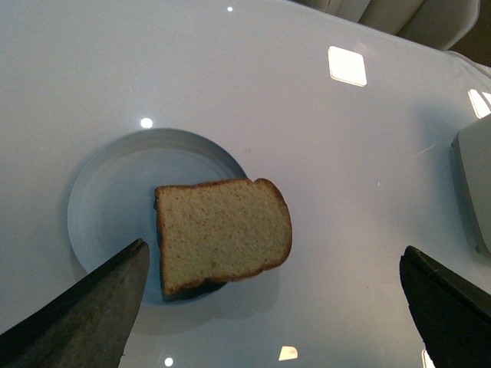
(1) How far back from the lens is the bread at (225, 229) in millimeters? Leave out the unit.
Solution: 317
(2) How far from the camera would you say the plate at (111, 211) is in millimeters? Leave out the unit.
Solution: 322
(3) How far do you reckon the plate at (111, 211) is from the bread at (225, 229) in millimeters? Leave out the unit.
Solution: 123
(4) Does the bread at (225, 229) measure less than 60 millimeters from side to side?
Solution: no
